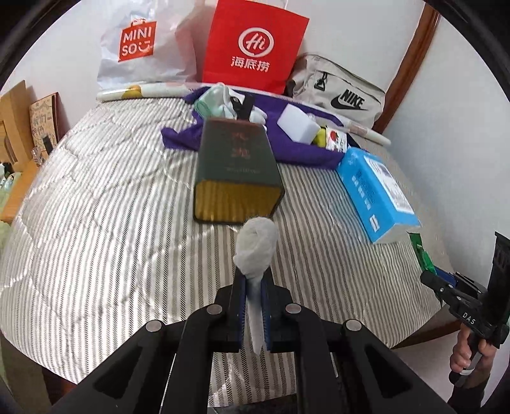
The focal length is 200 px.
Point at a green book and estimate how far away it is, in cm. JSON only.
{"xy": [238, 183], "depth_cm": 15.8}
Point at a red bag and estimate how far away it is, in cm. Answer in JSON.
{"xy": [257, 63], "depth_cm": 37.5}
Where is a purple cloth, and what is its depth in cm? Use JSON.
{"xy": [287, 151], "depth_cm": 27.5}
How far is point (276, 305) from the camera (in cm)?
8.4
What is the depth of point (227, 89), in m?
0.27
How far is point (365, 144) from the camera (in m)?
0.49
